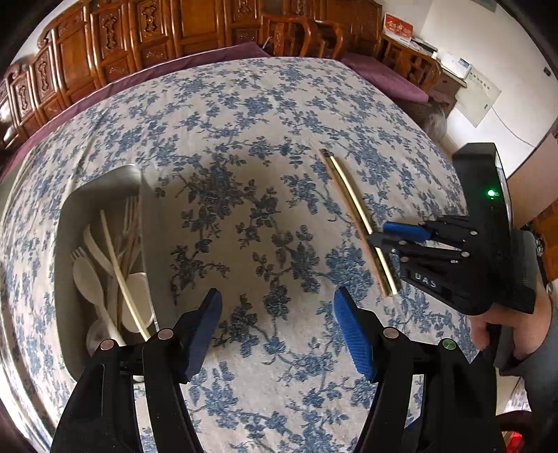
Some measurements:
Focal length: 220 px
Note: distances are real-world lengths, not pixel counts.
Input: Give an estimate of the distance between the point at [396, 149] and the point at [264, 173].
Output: It's about 244 mm.
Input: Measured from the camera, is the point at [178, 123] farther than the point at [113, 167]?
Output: Yes
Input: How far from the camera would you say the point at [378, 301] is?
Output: Somewhere near 200 mm.
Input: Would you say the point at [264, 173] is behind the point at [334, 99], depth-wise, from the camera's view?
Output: No
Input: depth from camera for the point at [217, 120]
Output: Approximately 296 mm.
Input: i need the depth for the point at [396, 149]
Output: The point at [396, 149] sits about 313 mm away.
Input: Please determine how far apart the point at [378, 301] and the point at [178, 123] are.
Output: Looks like 381 mm.
